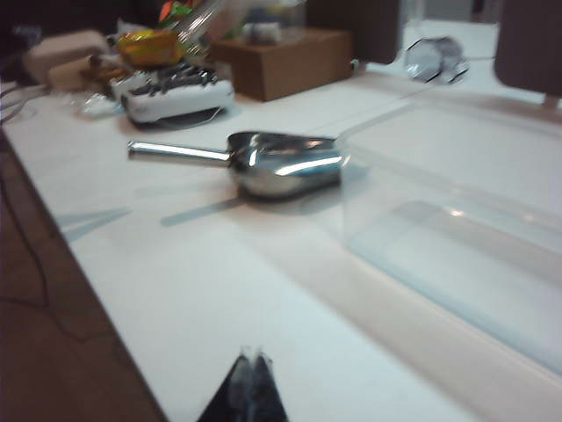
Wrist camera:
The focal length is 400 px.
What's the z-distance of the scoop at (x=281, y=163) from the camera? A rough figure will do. Roughly 415 mm
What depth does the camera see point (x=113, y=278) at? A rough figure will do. Roughly 345 mm
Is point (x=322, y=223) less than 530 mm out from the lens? Yep
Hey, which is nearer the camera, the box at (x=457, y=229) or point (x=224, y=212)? The box at (x=457, y=229)
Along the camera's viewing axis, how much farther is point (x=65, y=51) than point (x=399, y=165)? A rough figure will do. Roughly 595 mm
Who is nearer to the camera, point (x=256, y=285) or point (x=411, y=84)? Point (x=256, y=285)
